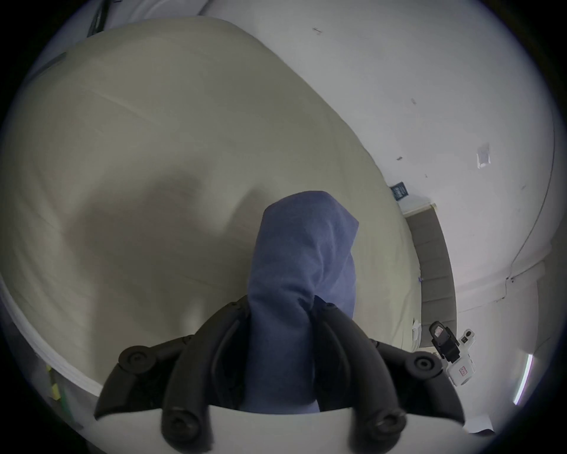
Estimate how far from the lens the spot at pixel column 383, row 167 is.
About 106 cm.
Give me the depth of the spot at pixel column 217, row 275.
14 cm or so.
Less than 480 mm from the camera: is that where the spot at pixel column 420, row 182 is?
No
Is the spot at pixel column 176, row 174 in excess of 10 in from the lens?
No
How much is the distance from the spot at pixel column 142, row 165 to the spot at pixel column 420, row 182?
Straight line: 160 cm.
